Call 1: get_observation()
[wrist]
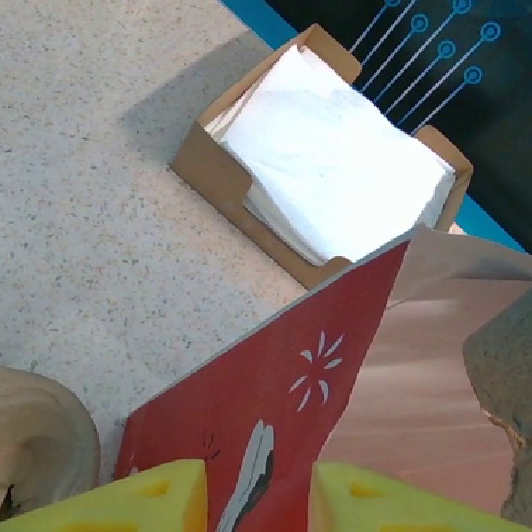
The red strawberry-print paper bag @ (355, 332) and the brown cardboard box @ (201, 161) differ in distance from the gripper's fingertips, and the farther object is the brown cardboard box.
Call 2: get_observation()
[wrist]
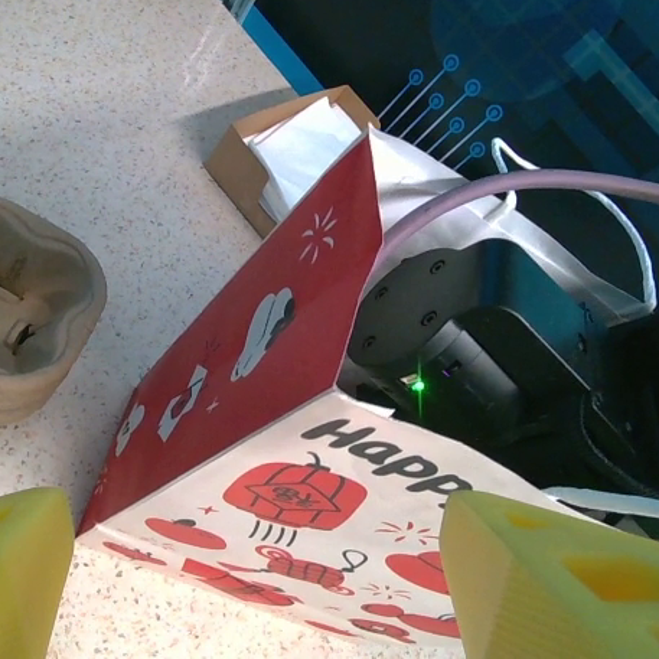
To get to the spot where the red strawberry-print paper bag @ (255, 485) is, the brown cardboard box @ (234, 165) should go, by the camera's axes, 1.5 centimetres to the right, 19.3 centimetres down and 31.2 centimetres back.
